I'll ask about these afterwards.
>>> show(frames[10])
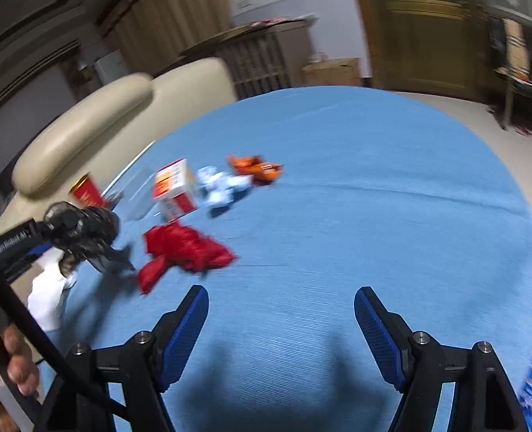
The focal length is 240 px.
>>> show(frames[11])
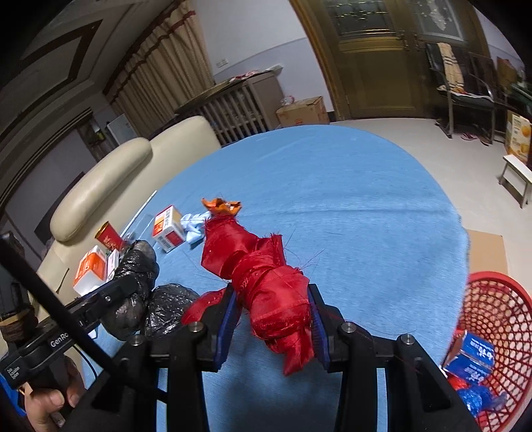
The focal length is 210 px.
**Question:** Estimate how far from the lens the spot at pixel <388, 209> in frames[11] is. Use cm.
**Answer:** 22.7 centimeters

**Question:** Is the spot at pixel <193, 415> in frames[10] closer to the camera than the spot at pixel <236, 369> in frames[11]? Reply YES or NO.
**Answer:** YES

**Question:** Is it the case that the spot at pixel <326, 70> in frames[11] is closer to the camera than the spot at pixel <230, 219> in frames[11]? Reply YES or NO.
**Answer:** NO

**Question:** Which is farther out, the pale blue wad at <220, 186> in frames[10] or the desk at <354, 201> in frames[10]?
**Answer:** the pale blue wad

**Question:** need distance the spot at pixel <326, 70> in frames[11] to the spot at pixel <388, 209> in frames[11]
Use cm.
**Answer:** 236.4 centimeters

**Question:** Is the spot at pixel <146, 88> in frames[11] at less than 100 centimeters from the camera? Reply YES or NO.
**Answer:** NO

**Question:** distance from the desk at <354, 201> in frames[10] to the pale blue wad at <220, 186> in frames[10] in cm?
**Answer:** 15.6 centimeters

